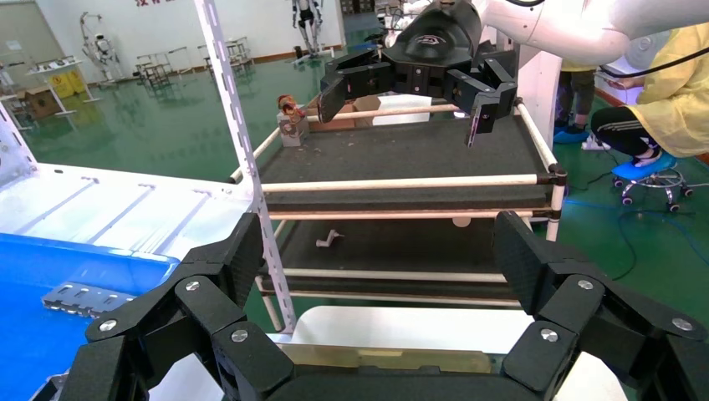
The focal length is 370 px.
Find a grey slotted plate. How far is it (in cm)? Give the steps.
Location: (79, 297)
Edges: (85, 317), (91, 286)
Size in pixels = √((91 − 85)² + (317 − 286)²) = 32 px
Physical size ≈ 3.9 cm
Depth = focal length × physical size ÷ size in pixels = 370 × 3.9 ÷ 32 = 45.1 cm
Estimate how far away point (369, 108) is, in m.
1.848
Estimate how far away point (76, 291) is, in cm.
45.5
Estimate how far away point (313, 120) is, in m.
1.729
